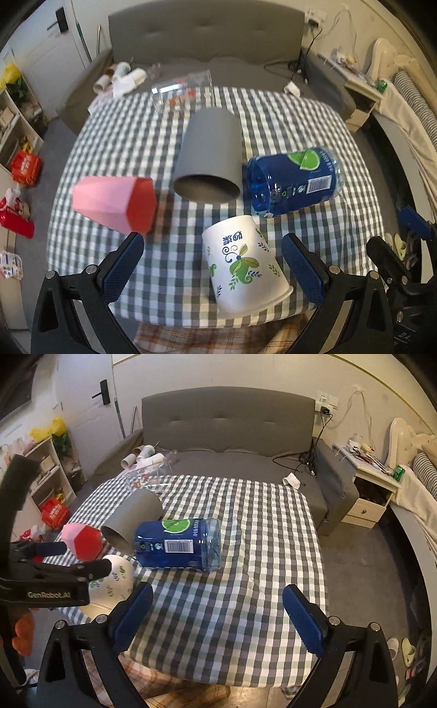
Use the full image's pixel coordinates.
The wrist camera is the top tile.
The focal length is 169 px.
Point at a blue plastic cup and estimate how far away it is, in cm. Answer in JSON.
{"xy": [295, 182], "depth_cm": 14.4}
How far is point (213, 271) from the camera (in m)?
0.13
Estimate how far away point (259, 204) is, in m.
0.18
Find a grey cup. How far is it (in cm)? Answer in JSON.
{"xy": [210, 154], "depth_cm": 15.0}
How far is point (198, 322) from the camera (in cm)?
13.8
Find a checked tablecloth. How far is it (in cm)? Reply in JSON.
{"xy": [300, 122], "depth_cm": 26.5}
